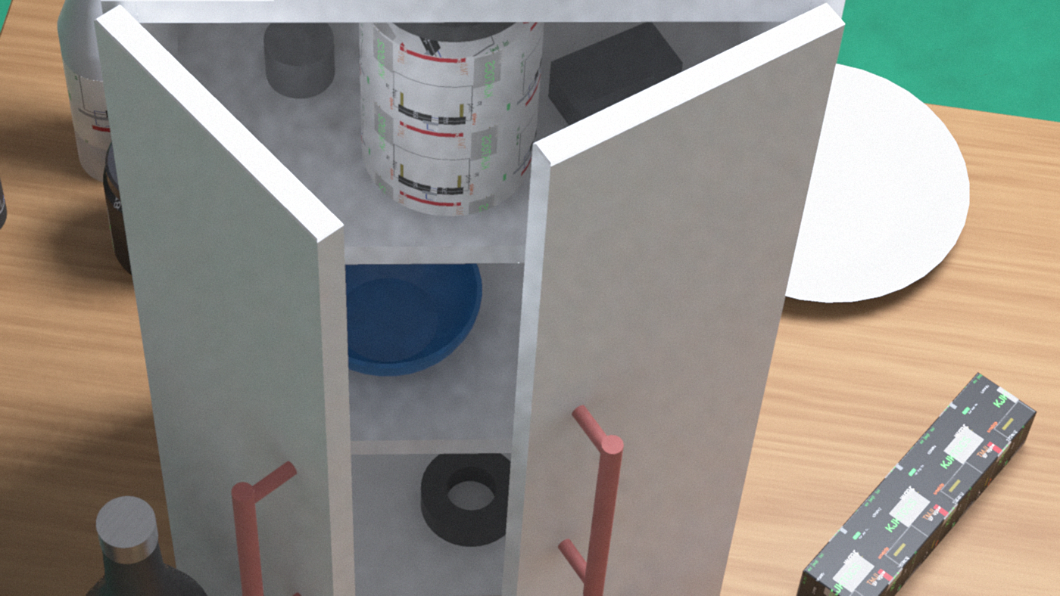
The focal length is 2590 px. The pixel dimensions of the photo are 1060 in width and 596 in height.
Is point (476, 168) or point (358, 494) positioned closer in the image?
point (476, 168)

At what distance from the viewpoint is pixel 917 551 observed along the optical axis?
162.1 centimetres

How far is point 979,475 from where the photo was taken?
1653 millimetres

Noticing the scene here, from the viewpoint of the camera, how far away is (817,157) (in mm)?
1839

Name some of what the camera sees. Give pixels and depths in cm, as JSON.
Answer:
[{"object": "block", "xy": [611, 72], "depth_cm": 133.5}, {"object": "cylinder", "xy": [299, 58], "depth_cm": 133.4}]

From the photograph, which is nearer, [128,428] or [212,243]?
[212,243]

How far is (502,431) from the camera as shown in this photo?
1.47 m

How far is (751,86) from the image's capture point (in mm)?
1145

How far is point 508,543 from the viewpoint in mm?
1394

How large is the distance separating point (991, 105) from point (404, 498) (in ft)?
3.92

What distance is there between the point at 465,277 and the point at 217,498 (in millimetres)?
203

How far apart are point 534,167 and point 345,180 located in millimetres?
230

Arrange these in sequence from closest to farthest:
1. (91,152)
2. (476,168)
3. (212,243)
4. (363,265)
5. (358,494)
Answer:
(212,243) < (476,168) < (363,265) < (358,494) < (91,152)

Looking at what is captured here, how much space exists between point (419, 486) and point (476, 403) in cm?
20.0

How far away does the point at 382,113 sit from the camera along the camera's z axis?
4.136ft

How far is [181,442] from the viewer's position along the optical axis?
1.40 meters

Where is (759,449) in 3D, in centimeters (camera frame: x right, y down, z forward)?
(15.1, 10.0, 170.5)

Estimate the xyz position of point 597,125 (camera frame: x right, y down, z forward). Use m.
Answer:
(0.029, -0.074, 1.112)
